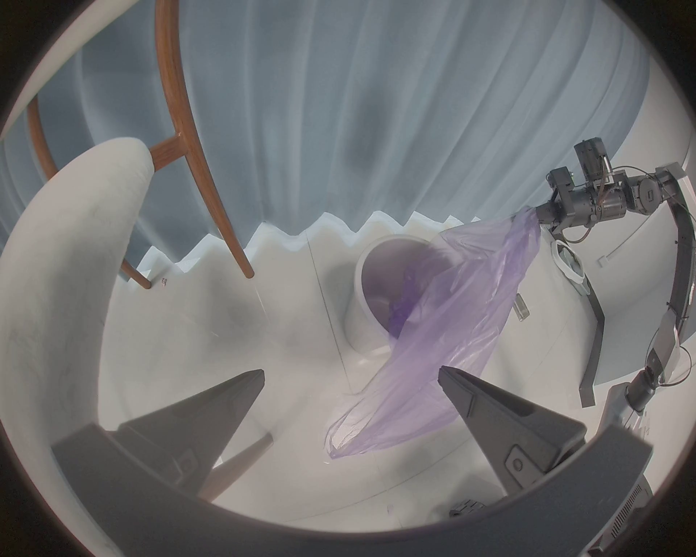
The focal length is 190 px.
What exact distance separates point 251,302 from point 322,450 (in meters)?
0.401

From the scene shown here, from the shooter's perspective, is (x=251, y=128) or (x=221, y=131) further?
(x=251, y=128)

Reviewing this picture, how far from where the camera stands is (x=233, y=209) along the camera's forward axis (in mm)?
396

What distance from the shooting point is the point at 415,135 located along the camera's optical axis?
17.39 inches

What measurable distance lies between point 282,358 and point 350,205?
18.47 inches

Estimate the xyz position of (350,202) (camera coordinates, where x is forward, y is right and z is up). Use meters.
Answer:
(0.546, 0.011, 0.233)

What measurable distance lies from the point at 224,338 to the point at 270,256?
0.268 metres

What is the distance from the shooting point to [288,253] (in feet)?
1.857

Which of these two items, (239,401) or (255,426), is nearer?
(239,401)

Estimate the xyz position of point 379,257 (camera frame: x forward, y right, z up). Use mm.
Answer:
(374, 65, 43)

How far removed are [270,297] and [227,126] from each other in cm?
41.1

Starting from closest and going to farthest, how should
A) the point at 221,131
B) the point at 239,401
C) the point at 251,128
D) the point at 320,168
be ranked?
the point at 239,401 → the point at 221,131 → the point at 251,128 → the point at 320,168

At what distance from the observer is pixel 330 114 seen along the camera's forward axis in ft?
1.090

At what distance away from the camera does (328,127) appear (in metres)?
0.357

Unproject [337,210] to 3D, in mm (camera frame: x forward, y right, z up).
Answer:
(603, -32, 228)

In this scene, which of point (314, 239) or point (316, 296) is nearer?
point (316, 296)

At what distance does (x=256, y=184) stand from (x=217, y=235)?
220mm

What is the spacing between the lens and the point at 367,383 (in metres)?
0.424

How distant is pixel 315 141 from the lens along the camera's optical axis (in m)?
0.356

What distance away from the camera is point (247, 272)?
0.470 m

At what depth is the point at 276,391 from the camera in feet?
1.227

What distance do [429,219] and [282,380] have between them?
0.820 m

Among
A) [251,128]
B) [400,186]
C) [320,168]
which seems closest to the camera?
[251,128]
